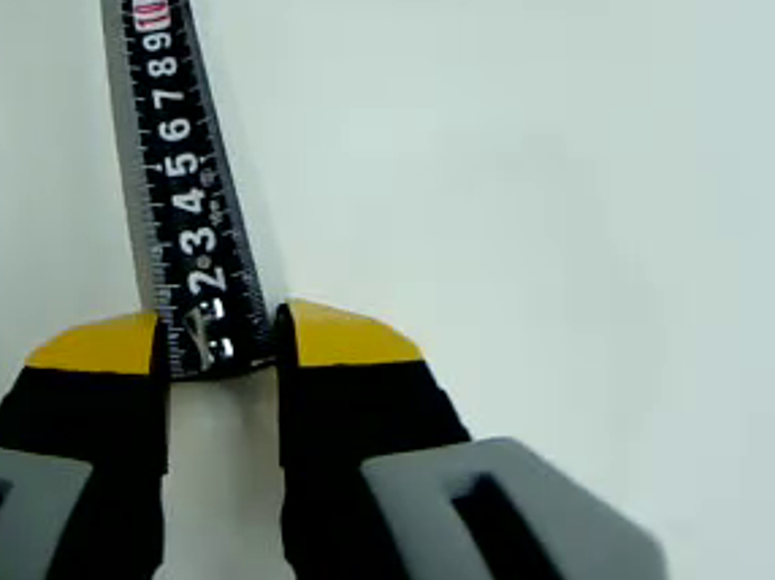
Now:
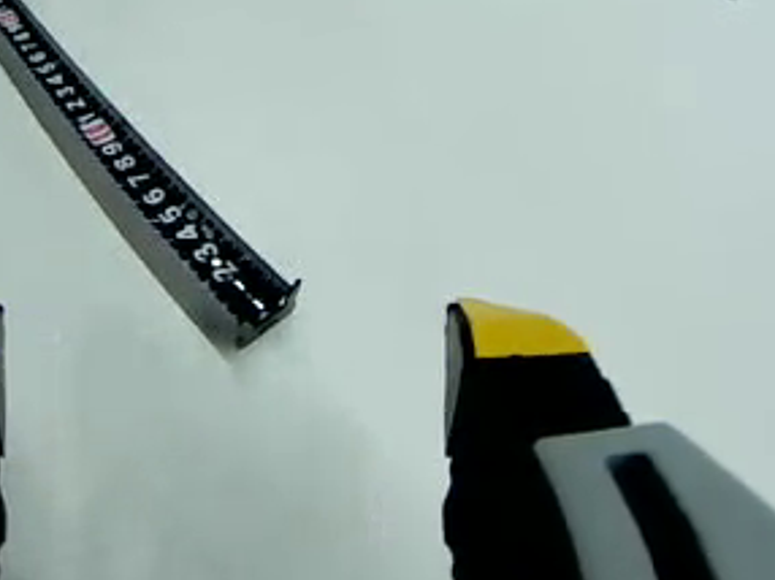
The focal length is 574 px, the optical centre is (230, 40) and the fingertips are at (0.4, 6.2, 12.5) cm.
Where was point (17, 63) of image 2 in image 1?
out of view
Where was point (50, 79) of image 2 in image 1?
out of view
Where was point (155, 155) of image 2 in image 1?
[202, 71]
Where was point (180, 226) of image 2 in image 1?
[184, 187]
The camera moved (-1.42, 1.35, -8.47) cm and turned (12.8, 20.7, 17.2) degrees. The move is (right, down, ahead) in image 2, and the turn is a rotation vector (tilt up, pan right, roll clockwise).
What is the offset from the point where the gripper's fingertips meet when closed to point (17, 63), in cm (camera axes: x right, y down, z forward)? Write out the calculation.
In image 1: out of view, so can't triangulate
Depth by eye ≈ 25.9 cm
Right of the camera ≈ -10.1 cm
Down from the camera ≈ 1.1 cm
From the fingertips = (right, down, depth) - fingertips = (-10.1, 1.1, 25.9) - (0.4, 6.2, 12.5) = (-10.5, -5.1, 13.4) cm
Between the fingers? no
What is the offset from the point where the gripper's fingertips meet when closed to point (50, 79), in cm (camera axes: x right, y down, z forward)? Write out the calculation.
In image 1: out of view, so can't triangulate
Depth by eye ≈ 24.7 cm
Right of the camera ≈ -8.0 cm
Down from the camera ≈ 1.7 cm
From the fingertips = (right, down, depth) - fingertips = (-8.0, 1.7, 24.7) - (0.4, 6.2, 12.5) = (-8.4, -4.5, 12.2) cm
Between the fingers? no
